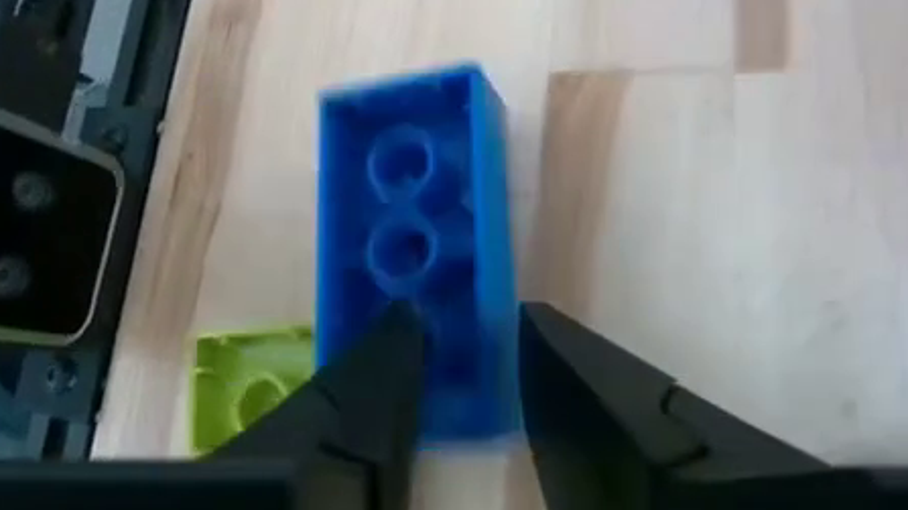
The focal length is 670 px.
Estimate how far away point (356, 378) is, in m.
0.076
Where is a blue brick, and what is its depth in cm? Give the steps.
Location: (415, 238)
Edge pixels: (317, 257), (510, 253)
Size in the image = √((510 - 317)² + (257 - 253)²) = 193 px
Real size ≈ 3.3 cm
Distance from the camera = focal length × real size / size in the image = 670 × 3.3 / 193 = 11.5 cm
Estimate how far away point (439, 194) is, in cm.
11.5
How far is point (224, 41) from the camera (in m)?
0.167
